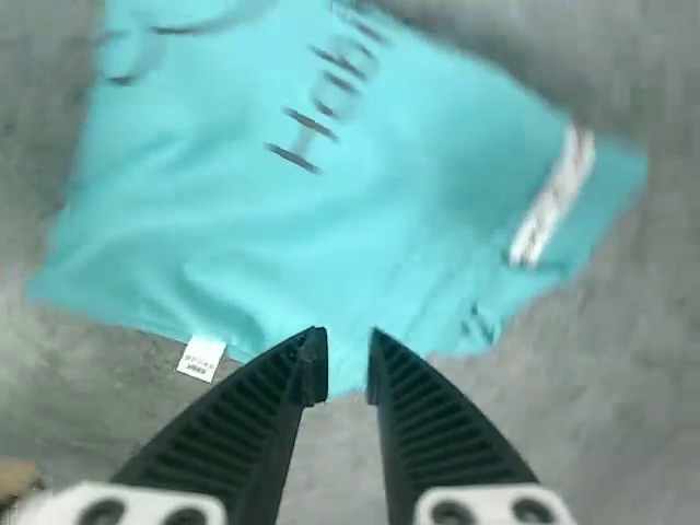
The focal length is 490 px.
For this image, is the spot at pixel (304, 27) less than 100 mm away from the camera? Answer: No.
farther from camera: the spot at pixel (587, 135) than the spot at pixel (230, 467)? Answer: Yes.
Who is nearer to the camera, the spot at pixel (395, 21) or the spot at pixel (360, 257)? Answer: The spot at pixel (395, 21).
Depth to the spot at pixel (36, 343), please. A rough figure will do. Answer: 220 mm.
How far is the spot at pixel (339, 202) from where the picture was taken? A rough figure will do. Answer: 192 mm.
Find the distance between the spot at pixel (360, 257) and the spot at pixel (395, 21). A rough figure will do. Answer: 87 mm.
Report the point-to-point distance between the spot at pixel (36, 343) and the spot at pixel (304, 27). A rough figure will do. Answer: 178 mm.
